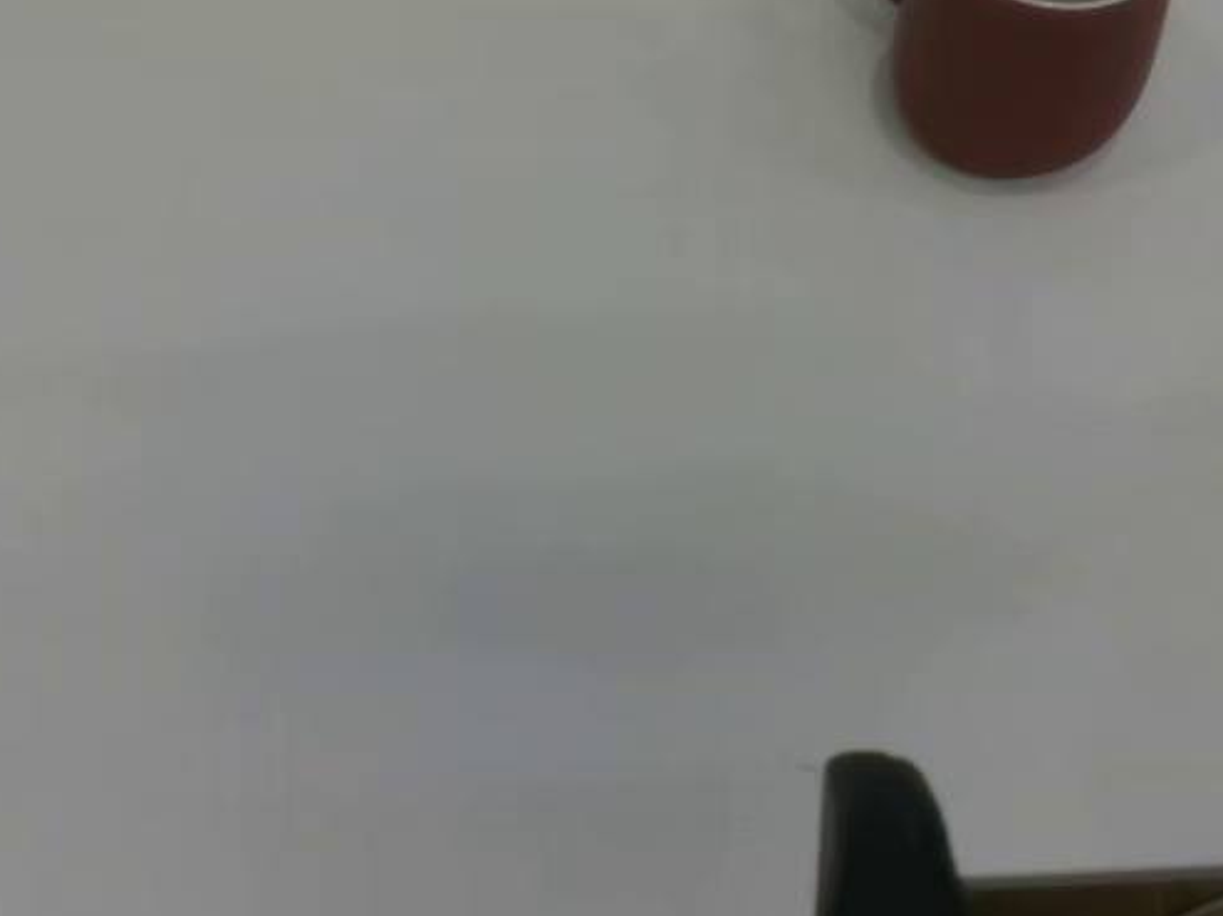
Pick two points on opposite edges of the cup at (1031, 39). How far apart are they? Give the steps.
Real size ≈ 9.2 cm
Opposite edges: (894, 39), (1157, 39)
Size in the image = 1157 - 894 = 263 px
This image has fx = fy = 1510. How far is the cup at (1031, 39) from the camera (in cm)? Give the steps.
Depth = focal length × real size / size in the image = 1510 × 9.2 / 263 = 52.8 cm
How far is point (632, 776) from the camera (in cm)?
47.7
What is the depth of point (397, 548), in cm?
51.1
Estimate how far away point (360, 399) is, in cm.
53.6
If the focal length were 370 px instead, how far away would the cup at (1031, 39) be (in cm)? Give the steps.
Depth = focal length × real size / size in the image = 370 × 9.2 / 263 = 12.9 cm
